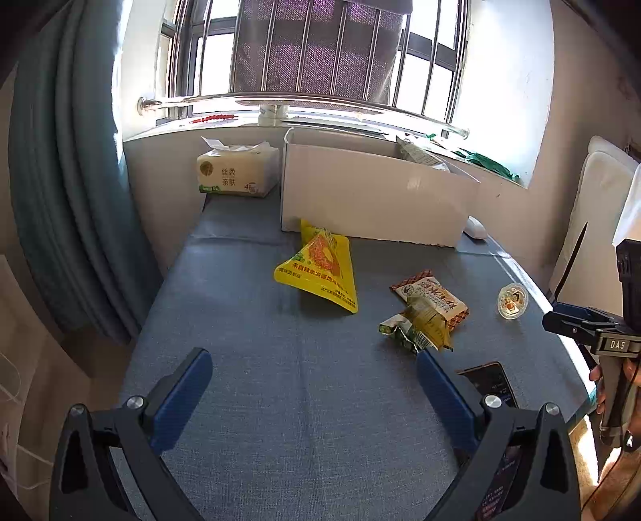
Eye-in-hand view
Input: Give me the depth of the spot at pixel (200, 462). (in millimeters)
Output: ~112 mm
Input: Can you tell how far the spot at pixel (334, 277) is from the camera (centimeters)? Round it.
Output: ~24 cm
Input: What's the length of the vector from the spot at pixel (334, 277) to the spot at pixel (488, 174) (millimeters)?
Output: ~621 mm
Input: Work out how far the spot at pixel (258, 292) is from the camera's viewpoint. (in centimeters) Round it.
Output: ~24 cm
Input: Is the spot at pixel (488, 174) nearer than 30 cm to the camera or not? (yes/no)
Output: no
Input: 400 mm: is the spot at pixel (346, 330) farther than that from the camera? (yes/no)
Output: no
